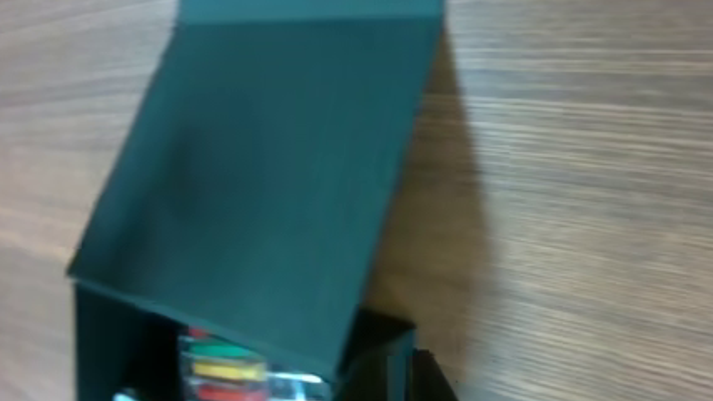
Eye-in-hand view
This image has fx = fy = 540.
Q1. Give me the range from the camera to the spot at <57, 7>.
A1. 45.3 centimeters.

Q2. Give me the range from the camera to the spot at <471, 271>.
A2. 28.1 centimeters.

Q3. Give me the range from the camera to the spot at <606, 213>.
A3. 24.1 centimeters.

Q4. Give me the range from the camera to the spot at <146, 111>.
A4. 36.2 centimeters.

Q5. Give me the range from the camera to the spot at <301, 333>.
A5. 25.1 centimeters.

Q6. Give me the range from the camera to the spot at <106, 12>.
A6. 42.0 centimeters.

